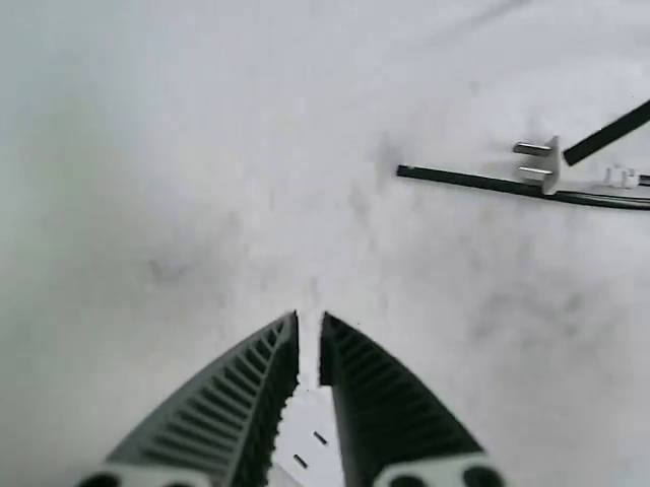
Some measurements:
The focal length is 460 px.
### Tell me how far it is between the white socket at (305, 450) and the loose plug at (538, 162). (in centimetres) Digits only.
16.5

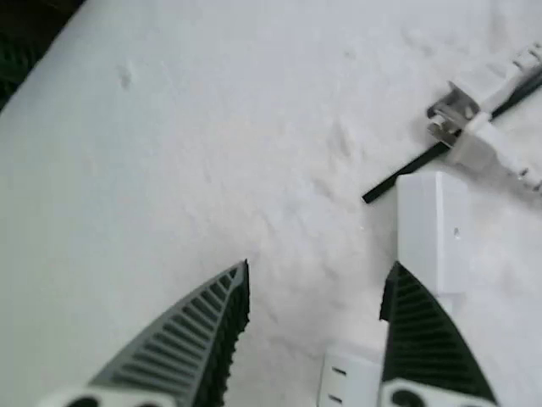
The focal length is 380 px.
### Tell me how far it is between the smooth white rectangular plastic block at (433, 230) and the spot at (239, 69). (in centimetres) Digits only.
17.2

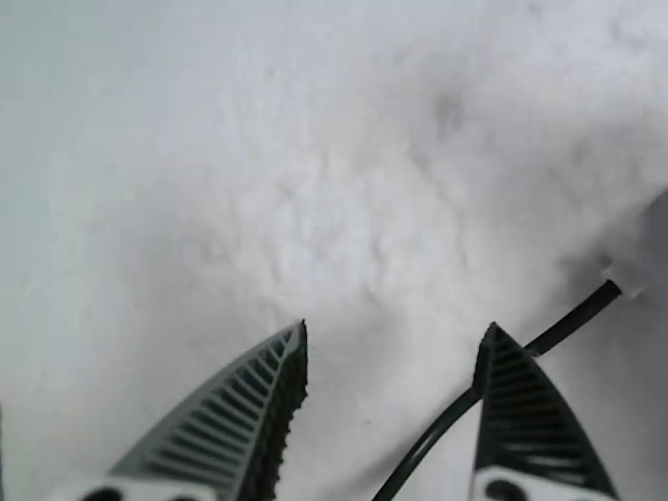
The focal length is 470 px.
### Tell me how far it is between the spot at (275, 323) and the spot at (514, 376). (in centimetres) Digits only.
10.7

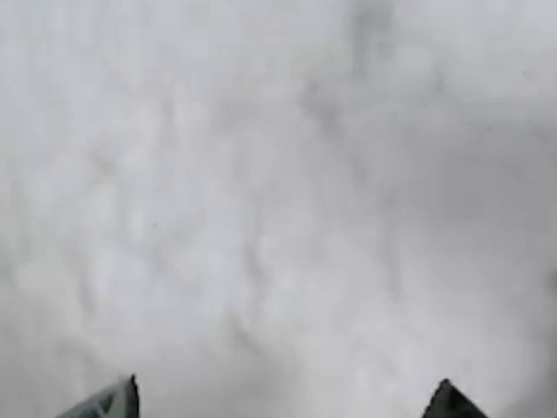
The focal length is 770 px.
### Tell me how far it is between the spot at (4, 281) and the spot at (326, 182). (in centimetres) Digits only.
8.6

